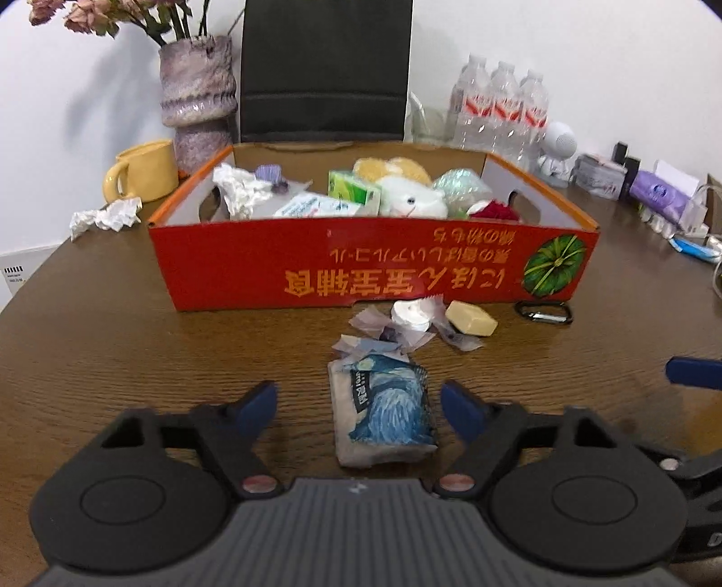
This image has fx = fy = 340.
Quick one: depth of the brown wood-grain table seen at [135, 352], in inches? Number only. 8
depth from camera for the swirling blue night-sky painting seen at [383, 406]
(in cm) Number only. 15
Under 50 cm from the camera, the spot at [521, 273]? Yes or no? yes
